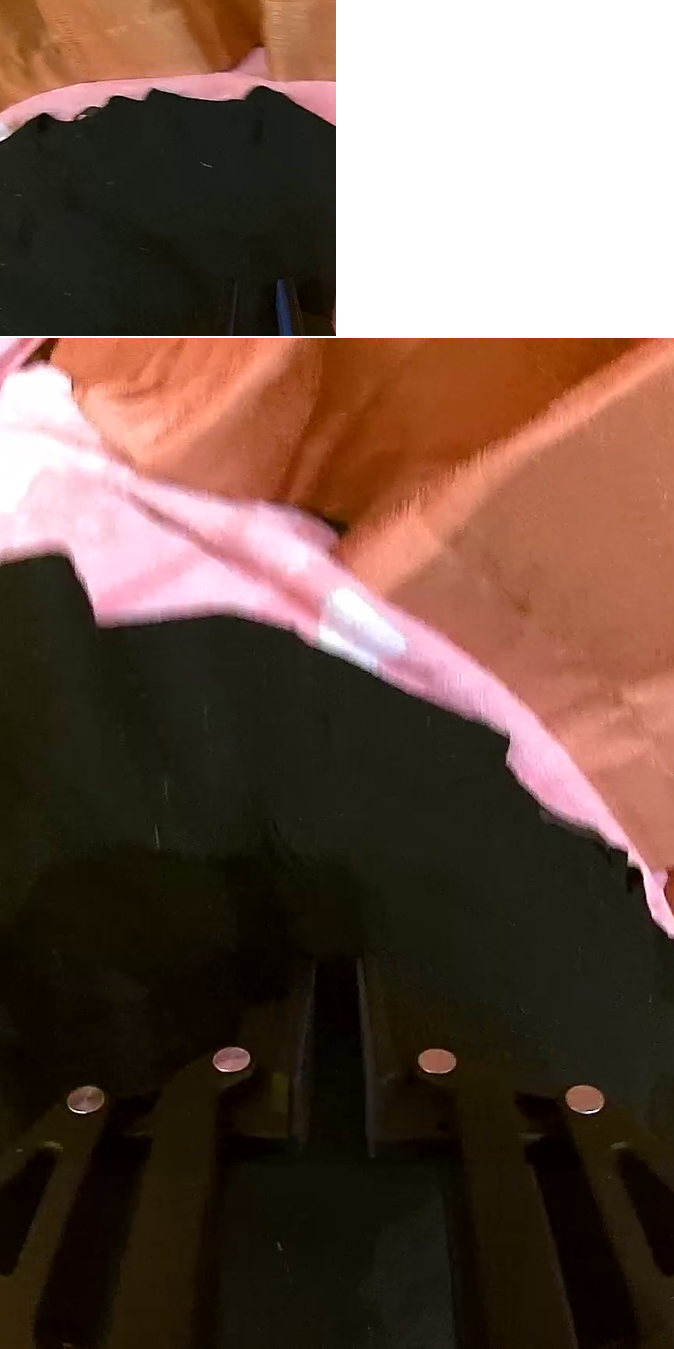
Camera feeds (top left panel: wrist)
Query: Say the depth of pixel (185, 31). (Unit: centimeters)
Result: It's about 24.1 cm away.
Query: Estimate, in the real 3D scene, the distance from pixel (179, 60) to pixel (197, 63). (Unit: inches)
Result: Roughly 0.6 in in a straight line.
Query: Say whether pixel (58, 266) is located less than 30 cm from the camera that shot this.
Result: yes
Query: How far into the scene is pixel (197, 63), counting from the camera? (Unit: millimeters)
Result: It's roughly 259 mm from the lens.
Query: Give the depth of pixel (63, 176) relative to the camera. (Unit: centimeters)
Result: 25.5 cm, roughly.
